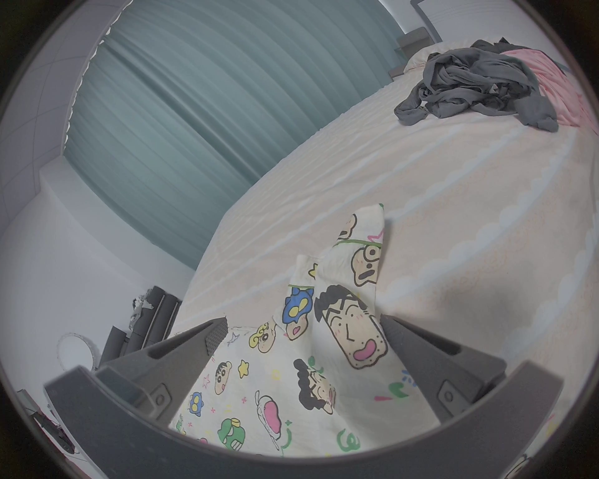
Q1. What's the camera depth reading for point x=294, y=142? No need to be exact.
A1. 1114 mm

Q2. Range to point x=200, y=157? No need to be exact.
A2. 1125 mm

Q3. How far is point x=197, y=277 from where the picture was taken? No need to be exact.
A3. 589 mm

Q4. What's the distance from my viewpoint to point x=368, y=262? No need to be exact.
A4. 128 mm

